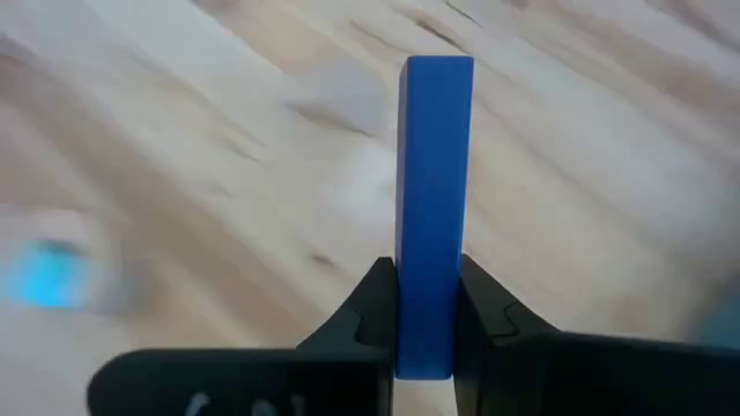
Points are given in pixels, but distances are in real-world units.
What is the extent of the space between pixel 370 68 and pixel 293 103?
5.3cm

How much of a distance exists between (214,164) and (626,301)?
9.75 inches

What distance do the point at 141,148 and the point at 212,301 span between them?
10.6 cm

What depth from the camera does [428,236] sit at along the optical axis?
86mm

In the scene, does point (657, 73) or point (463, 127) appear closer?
point (463, 127)

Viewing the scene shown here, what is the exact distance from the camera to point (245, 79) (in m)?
0.239

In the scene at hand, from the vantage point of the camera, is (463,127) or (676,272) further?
(676,272)

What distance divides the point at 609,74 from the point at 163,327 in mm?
302

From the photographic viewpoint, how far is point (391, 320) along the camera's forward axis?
0.070 m

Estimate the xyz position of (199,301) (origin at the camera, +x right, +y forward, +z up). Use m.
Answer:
(-0.101, 0.215, -0.052)

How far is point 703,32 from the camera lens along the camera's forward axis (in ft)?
0.748

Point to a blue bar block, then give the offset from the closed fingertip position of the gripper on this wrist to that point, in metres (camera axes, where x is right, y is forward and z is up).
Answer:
(436,208), offset (0.003, -0.024, 0.019)

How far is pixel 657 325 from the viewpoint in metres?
0.200

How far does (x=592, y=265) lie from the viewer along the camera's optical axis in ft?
0.681

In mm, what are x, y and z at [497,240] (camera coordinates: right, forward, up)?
(69, 213, -17)

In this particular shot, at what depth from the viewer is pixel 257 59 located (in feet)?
0.790

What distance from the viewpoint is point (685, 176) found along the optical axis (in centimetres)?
21.3

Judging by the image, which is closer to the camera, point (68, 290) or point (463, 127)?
point (463, 127)
